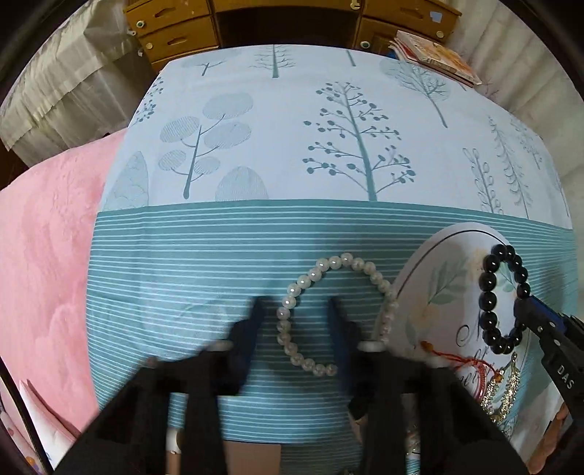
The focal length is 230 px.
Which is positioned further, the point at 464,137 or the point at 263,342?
the point at 464,137

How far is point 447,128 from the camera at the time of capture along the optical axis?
0.495 feet

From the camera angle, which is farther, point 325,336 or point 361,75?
point 361,75

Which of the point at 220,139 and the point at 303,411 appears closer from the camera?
the point at 303,411

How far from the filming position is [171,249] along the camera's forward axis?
0.427 ft

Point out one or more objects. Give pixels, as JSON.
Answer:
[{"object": "white pearl-bead bracelet", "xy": [343, 261]}]

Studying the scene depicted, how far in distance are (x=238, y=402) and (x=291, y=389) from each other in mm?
34

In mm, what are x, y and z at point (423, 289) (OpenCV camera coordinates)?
(85, 26, 124)

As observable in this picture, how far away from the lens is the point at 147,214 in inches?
5.32

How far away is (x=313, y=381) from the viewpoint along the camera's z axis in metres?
0.114

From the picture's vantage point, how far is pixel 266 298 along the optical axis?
0.407 ft

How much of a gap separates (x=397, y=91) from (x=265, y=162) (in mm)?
152

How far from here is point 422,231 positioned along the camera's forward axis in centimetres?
13.1

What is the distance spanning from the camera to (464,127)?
15.3 cm

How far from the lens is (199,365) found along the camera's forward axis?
6.6 cm

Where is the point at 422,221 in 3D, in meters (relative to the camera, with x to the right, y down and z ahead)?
(0.089, -0.018, 0.133)

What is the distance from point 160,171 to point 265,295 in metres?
0.121

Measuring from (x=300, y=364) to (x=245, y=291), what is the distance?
0.053m
